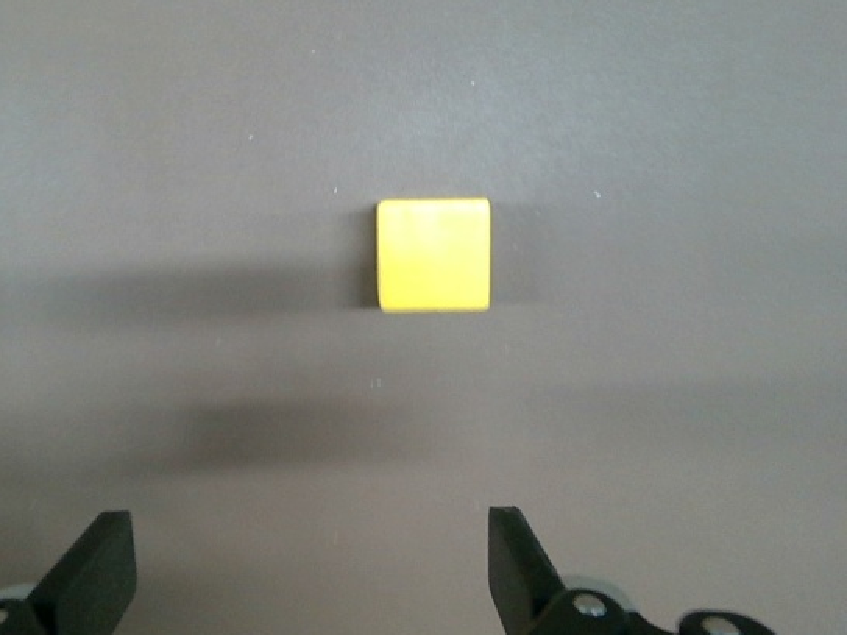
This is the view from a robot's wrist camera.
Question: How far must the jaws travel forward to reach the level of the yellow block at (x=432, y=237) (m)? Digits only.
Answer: 0.108

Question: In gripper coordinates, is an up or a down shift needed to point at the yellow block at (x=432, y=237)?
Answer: up

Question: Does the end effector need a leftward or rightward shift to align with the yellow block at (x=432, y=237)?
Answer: right

